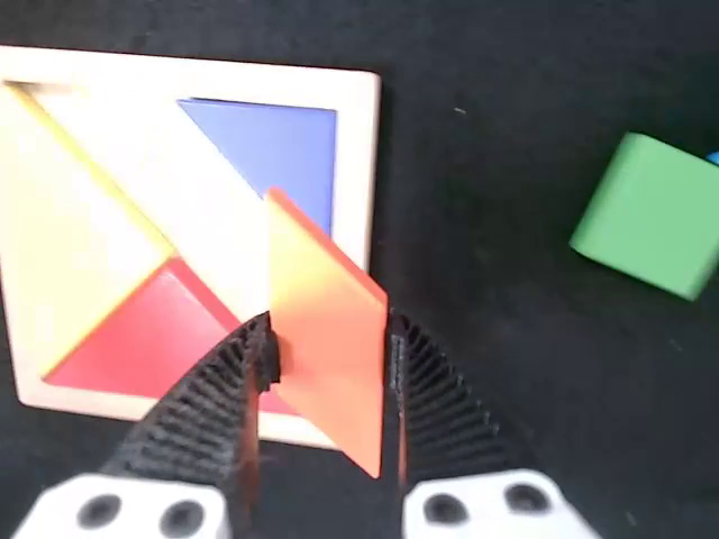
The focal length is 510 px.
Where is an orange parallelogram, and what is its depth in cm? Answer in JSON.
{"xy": [324, 326], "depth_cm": 12.3}
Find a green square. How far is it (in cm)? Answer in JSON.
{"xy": [652, 215], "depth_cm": 14.2}
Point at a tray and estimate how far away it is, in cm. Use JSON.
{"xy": [358, 170], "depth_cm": 14.9}
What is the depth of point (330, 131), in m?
0.147
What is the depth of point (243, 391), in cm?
10.1
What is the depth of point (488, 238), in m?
0.157
